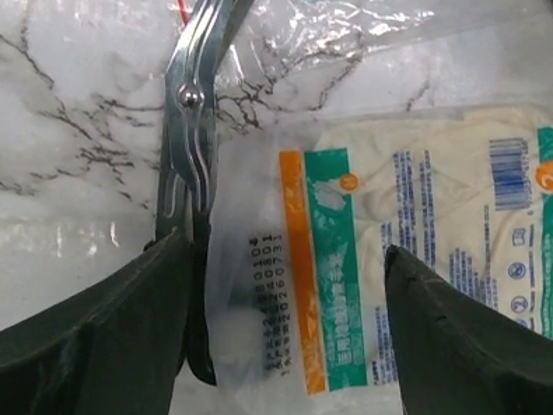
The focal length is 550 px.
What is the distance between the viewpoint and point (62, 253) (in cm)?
16.5

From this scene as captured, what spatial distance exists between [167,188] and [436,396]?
0.101 meters

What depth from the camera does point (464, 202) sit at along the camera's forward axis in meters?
0.175

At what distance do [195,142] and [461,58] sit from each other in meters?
0.086

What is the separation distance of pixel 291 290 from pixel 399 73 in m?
0.076

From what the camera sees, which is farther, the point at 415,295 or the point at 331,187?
the point at 331,187

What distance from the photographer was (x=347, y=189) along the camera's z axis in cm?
17.1

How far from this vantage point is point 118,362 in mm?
96

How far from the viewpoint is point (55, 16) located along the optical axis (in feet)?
0.494

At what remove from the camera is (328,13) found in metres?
0.159

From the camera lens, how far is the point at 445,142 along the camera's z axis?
171 millimetres

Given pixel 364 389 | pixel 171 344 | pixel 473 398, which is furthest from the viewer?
pixel 364 389

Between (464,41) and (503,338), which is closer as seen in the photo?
(503,338)

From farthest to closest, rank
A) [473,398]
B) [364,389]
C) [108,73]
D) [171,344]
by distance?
[364,389], [108,73], [171,344], [473,398]

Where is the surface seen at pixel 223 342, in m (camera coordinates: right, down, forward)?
(-0.017, 0.043, 0.176)

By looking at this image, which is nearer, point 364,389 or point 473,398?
point 473,398

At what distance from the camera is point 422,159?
172 mm

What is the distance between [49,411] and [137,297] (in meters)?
0.036

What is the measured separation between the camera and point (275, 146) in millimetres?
166

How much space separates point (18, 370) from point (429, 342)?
0.063 meters

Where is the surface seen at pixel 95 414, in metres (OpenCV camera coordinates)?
(-0.028, 0.032, 0.086)

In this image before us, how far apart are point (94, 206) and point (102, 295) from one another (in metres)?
0.063

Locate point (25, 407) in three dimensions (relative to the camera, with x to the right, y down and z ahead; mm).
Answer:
(-29, 23, 65)
